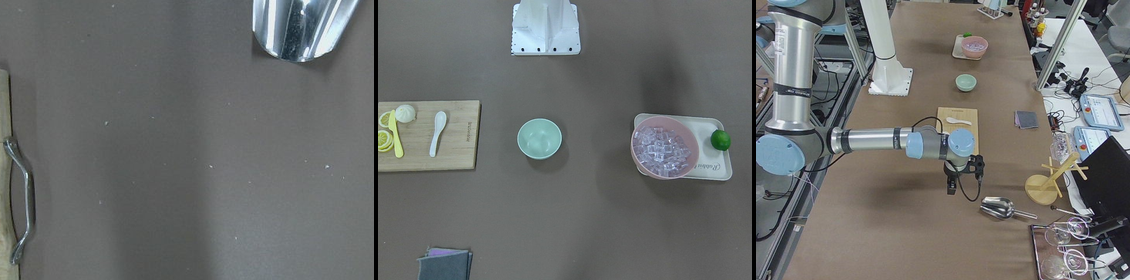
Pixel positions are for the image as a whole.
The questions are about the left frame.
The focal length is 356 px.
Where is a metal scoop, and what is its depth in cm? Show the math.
Location: (312, 11)
Opposite edges: (252, 17), (351, 17)
Size in pixels = 351 - 252 = 99 px
True size ≈ 8.1 cm
Distance from the camera = focal length × true size / size in pixels = 356 × 8.1 / 99 = 29.1 cm
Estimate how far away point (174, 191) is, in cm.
32.8
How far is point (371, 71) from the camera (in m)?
0.308
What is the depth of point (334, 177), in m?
0.318
